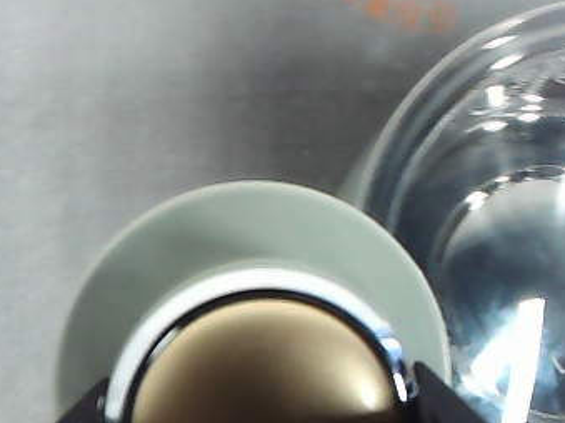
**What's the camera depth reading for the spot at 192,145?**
18.1 inches.

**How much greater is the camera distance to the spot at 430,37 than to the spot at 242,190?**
13.9 inches.

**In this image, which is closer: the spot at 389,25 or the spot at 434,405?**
The spot at 434,405.

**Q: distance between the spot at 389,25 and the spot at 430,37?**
1.1 inches.

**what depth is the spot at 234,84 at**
18.5 inches.

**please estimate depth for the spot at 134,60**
18.6 inches.

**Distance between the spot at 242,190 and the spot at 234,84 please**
14.0 inches.

